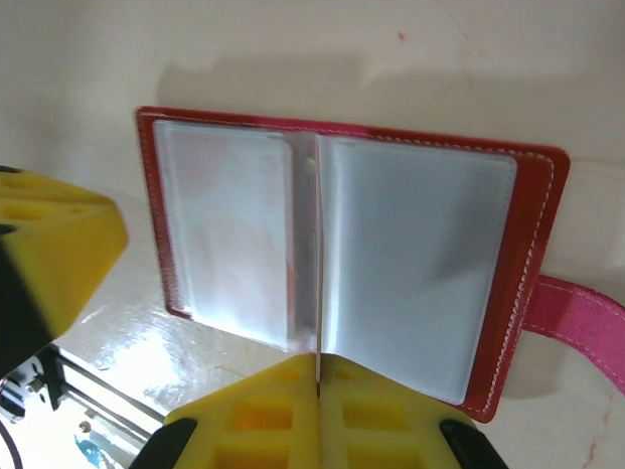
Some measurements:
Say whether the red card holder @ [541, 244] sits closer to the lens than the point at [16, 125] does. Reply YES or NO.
YES

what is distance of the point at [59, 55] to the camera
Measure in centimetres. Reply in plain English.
The distance from the camera to the point at [59, 55] is 17.6 cm.

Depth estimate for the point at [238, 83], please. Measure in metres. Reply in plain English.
From where the picture was taken, the point at [238, 83] is about 0.144 m away.

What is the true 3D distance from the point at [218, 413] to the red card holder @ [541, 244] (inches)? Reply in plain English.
Measured in 3D, the distance from the point at [218, 413] to the red card holder @ [541, 244] is 4.0 in.

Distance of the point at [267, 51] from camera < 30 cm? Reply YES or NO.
YES

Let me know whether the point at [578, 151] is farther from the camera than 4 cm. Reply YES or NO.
YES

